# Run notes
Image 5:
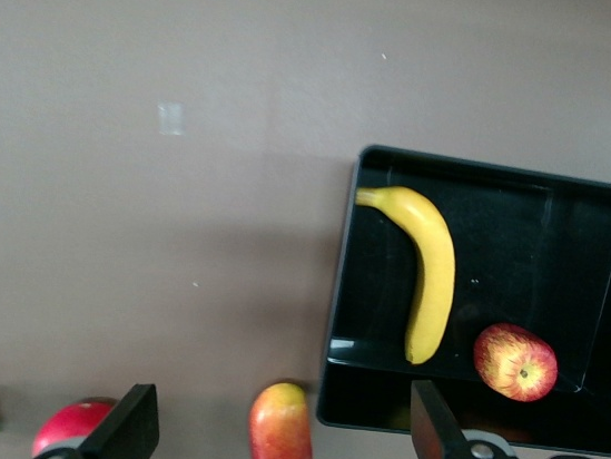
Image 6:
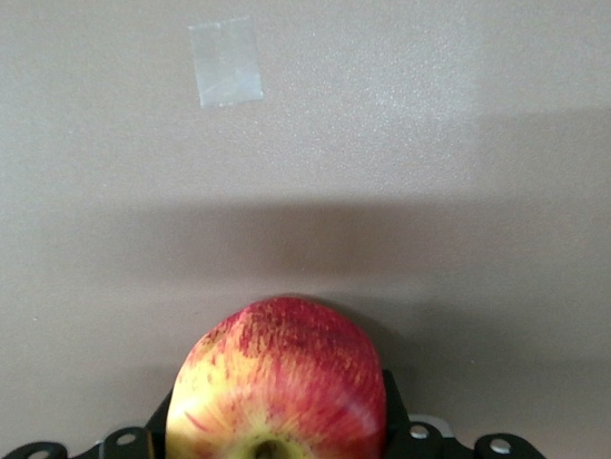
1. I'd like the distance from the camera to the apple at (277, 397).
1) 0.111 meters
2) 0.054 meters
1) 0.111 meters
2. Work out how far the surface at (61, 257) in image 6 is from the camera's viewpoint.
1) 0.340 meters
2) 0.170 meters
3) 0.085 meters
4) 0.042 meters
2) 0.170 meters
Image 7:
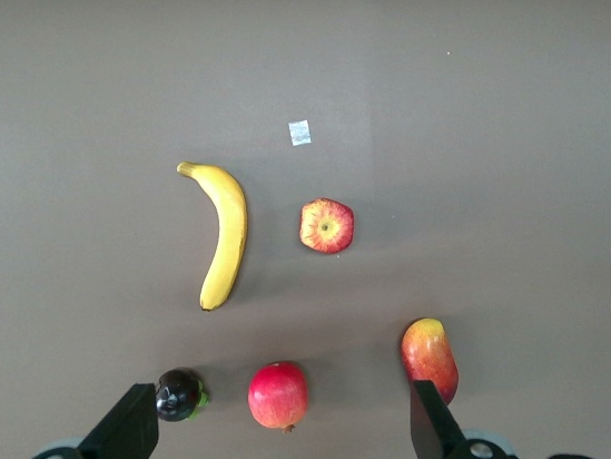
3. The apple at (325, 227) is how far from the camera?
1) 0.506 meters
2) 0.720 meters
1) 0.506 meters
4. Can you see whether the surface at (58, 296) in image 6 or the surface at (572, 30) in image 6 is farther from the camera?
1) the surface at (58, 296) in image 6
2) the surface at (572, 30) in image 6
1) the surface at (58, 296) in image 6
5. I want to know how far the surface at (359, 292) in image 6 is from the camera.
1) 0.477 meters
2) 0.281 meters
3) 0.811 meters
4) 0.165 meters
4) 0.165 meters
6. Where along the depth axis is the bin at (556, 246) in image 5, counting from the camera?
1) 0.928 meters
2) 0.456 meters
2) 0.456 meters
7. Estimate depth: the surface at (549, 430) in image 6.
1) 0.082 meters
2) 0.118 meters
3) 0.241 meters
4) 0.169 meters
4) 0.169 meters
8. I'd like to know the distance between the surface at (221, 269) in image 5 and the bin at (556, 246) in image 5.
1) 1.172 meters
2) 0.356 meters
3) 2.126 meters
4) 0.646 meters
2) 0.356 meters
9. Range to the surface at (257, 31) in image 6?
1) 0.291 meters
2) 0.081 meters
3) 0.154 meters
3) 0.154 meters
